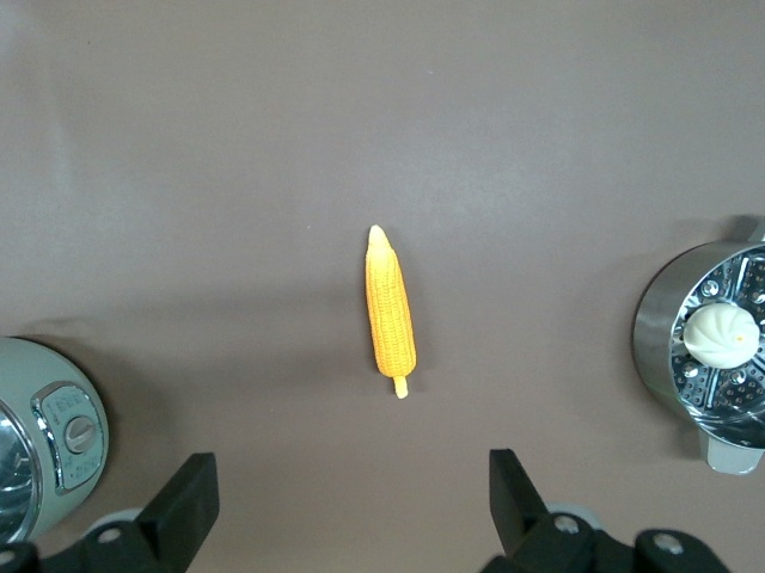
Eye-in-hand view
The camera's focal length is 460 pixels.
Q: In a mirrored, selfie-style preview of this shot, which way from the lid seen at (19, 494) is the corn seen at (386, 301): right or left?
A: left
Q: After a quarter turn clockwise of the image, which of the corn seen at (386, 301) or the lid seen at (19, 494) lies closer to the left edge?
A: the lid
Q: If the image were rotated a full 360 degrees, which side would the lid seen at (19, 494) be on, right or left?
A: left
